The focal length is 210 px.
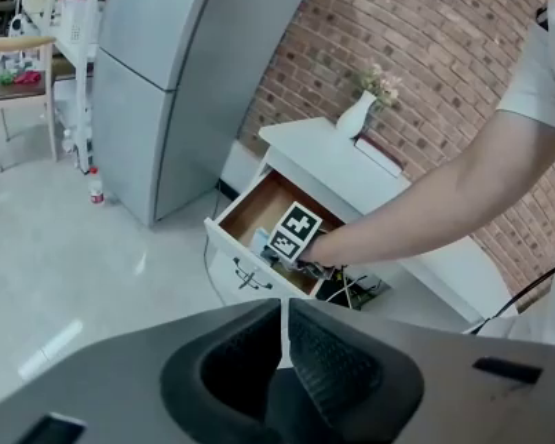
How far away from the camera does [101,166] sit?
0.883m

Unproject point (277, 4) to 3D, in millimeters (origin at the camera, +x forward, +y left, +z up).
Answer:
(534, 13, 808)

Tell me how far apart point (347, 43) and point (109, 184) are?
4.481ft

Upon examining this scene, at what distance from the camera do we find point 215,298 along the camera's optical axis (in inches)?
36.98

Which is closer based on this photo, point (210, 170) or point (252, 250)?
point (252, 250)

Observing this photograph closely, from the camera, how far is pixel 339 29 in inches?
26.79

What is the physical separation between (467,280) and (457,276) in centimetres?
7.1

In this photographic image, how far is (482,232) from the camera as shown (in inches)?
32.64

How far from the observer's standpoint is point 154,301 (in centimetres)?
79.8

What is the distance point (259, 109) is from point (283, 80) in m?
0.204

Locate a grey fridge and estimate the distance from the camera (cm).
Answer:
[190,14], 35.0 cm

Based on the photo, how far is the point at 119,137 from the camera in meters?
0.688

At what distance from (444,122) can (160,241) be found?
1458 mm

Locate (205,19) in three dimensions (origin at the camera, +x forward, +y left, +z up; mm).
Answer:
(396, 207, 539)

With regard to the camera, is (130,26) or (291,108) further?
(291,108)

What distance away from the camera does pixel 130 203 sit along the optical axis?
2.944 feet

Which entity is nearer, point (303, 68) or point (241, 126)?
point (303, 68)

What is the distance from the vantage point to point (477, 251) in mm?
775
